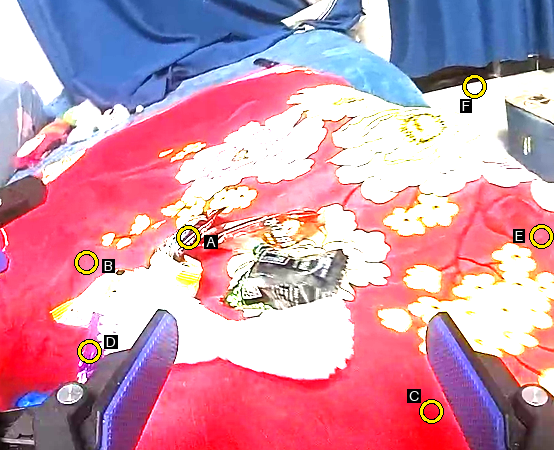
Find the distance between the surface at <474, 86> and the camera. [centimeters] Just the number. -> 168.5
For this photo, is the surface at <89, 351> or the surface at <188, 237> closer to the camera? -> surface at <89, 351>
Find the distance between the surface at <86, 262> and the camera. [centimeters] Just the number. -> 32.1
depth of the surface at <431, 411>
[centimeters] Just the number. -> 14.4
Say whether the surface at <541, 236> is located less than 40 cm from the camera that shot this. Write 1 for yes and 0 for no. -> 1
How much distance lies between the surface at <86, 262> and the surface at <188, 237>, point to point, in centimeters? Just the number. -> 11.3
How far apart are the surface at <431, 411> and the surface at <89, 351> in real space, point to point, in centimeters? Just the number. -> 18.9
